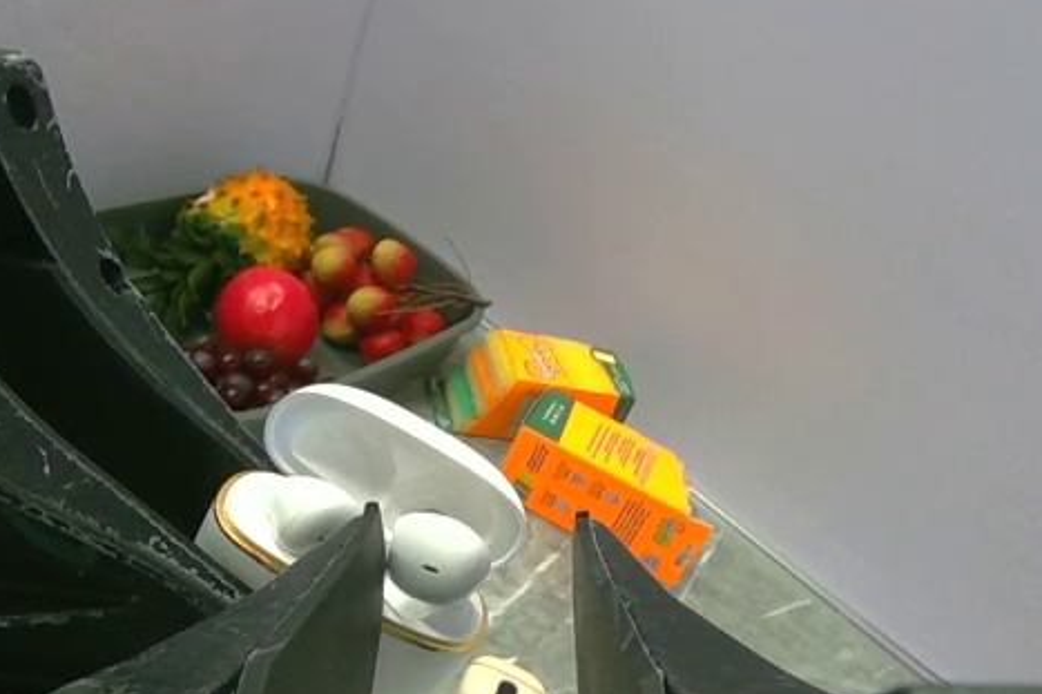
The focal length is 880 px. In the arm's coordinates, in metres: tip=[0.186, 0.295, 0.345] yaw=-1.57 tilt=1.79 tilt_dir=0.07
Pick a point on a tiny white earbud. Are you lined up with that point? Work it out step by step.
Tiny white earbud: at (436, 550)
Where the gripper would land, going straight down: (463, 563)
Error right in the picture ≈ -0.005 m
Error up in the picture ≈ 0.001 m
Picture right, in the arm's axes = (cos(yaw), sin(yaw)) = (cos(-1.57), sin(-1.57)) = (0.001, -1.000)
Picture up, in the arm's axes = (-sin(yaw), cos(yaw)) = (1.000, 0.001)
Move = error right · picture right + error up · picture up = -0.005 · (0.001, -1.000) + 0.001 · (1.000, 0.001) = (0.001, 0.005) m
Goal = tip + move = (0.186, 0.295) + (0.001, 0.005) = (0.187, 0.300) m
Distance to move = √(0.001² + 0.005²) = 0.005 m
Lined up (within 0.02 m)? 0.005 < 0.02, so yes
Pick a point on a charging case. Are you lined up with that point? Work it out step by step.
Charging case: at (342, 436)
Where the gripper would land, going straight down: (463, 563)
Error right in the picture ≈ -0.026 m
Error up in the picture ≈ 0.024 m
Picture right, in the arm's axes = (cos(yaw), sin(yaw)) = (cos(-1.57), sin(-1.57)) = (0.001, -1.000)
Picture up, in the arm's axes = (-sin(yaw), cos(yaw)) = (1.000, 0.001)
Move = error right · picture right + error up · picture up = -0.026 · (0.001, -1.000) + 0.024 · (1.000, 0.001) = (0.024, 0.026) m
Goal = tip + move = (0.186, 0.295) + (0.024, 0.026) = (0.210, 0.321) m
Distance to move = √(0.024² + 0.026²) = 0.035 m
Lined up (within 0.02 m)? 0.035 ≥ 0.02, so no
